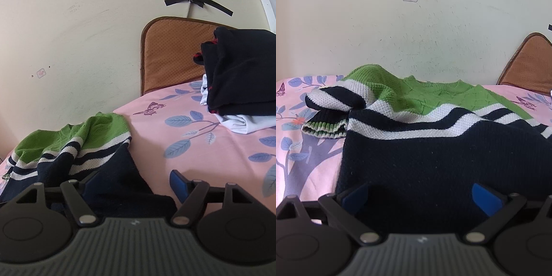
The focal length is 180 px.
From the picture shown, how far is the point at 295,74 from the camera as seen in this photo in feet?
1.208

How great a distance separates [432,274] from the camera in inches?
1.71

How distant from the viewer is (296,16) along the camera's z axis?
0.279 meters

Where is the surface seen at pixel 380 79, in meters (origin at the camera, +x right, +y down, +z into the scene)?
(-0.053, -0.090, 0.263)

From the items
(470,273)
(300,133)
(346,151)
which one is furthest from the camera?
(300,133)

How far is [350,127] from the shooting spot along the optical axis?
0.209m

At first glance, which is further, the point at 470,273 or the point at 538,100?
the point at 538,100

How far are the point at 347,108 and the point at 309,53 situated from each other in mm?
269

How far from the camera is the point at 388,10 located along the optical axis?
32.0cm

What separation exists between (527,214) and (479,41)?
1.423 ft

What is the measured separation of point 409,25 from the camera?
1.142 feet

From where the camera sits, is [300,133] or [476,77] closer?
[300,133]

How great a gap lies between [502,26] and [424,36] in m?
0.213

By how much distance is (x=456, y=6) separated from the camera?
1.073ft

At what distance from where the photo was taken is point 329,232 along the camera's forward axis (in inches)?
2.33

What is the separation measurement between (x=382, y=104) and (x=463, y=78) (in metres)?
0.298

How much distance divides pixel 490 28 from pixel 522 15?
118 millimetres

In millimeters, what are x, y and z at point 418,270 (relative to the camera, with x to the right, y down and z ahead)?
(1, 42, 45)

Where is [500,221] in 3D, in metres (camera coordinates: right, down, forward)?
(0.038, 0.037, 0.066)

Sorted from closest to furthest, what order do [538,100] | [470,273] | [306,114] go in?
1. [470,273]
2. [306,114]
3. [538,100]

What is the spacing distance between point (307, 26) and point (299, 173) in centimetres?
35.3

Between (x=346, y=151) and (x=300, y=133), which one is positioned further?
(x=300, y=133)

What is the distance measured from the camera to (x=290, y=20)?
0.919 feet
